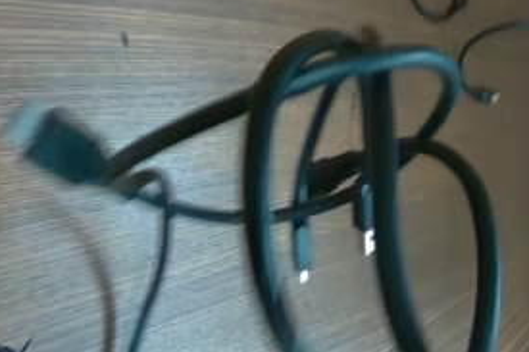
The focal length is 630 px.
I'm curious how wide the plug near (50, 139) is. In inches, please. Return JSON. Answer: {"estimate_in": 1.1}
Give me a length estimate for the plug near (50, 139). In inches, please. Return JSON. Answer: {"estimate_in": 2.1}
